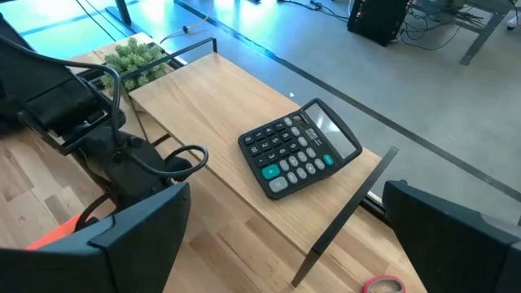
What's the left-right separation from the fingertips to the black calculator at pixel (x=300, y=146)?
Right: 0.040m
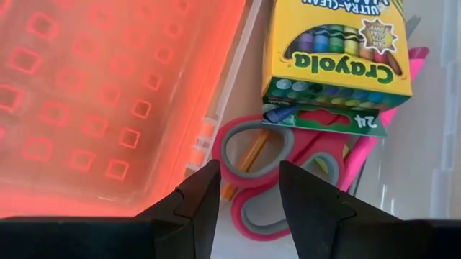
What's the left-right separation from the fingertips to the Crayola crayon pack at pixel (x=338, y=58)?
Right: 0.044m
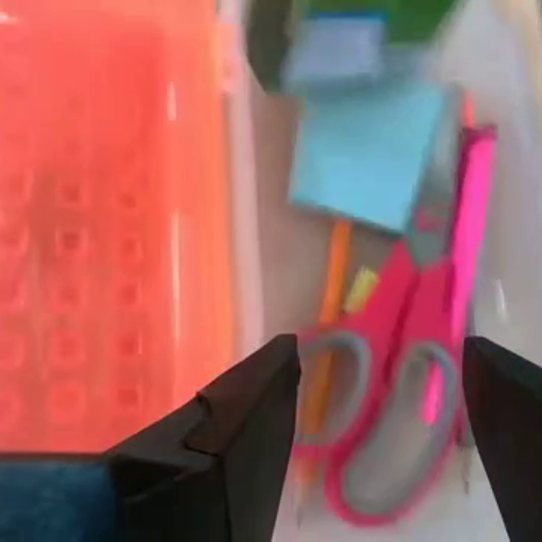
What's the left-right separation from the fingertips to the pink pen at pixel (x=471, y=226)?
Right: 0.042m
